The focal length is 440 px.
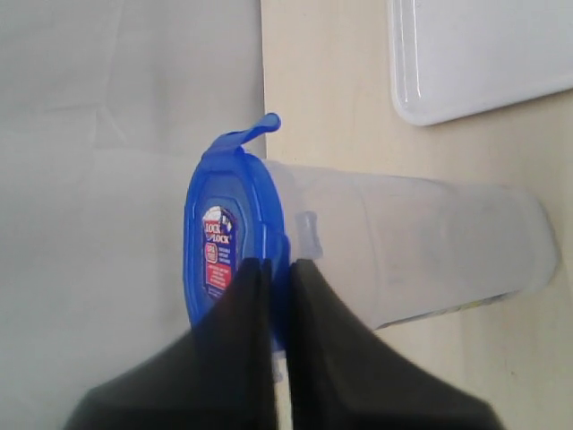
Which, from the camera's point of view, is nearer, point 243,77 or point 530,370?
point 530,370

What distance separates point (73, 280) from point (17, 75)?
196 millimetres

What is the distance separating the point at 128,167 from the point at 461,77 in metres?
0.320

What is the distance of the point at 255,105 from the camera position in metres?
0.527

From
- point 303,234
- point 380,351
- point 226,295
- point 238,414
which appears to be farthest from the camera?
point 303,234

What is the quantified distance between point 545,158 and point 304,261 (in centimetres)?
18.9

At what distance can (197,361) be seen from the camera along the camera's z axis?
0.066 meters

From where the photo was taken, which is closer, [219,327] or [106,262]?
[219,327]

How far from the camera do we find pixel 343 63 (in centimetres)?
39.0

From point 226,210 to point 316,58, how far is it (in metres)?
0.309

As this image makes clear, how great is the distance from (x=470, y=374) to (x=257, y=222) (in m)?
0.230

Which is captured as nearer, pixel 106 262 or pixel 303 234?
pixel 303 234

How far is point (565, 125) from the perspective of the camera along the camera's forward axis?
0.232m

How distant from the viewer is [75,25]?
43.5 cm

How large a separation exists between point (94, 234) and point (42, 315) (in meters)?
0.083

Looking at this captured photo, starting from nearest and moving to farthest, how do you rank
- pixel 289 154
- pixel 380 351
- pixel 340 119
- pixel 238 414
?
pixel 238 414 < pixel 380 351 < pixel 340 119 < pixel 289 154

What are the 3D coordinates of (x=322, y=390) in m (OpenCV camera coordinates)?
(0.005, 0.026, 0.059)

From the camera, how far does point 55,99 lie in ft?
1.385

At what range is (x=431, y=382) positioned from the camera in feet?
0.207

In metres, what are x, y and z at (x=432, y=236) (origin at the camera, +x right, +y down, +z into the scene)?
(0.061, 0.017, 0.181)

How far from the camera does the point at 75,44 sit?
434 millimetres

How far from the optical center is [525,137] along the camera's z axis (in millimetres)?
250

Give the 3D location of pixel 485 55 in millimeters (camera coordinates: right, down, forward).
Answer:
(120, -83, 266)
